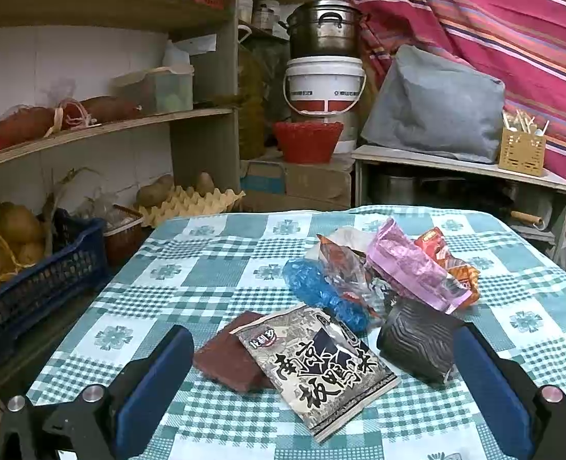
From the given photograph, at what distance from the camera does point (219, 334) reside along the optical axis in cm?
28.0

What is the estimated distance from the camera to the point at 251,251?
49.6 cm

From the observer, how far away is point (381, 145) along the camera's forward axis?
1090 millimetres

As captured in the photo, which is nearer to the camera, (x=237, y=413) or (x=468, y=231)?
(x=237, y=413)

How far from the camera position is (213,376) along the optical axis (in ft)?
0.785

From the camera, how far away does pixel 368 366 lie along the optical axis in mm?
243

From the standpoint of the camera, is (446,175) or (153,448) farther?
(446,175)

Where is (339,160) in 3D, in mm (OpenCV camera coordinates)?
(178, -226, 997)

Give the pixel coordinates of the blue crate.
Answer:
(34, 282)

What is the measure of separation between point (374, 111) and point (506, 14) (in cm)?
74.8

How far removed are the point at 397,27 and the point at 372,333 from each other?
124.6 centimetres

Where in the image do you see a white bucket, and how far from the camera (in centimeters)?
(324, 87), 104.0 centimeters

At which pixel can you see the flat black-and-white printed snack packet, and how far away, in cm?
[322, 369], 23.5 cm

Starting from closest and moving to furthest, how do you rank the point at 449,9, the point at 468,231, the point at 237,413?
the point at 237,413, the point at 468,231, the point at 449,9

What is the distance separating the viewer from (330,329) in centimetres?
27.7

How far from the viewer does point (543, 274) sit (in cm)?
35.6

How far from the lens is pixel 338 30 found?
953 millimetres

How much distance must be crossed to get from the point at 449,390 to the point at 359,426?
89 mm

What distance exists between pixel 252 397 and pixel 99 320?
22.4cm

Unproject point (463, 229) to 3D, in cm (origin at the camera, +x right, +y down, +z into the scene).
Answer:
(34.0, -0.2, 53.4)
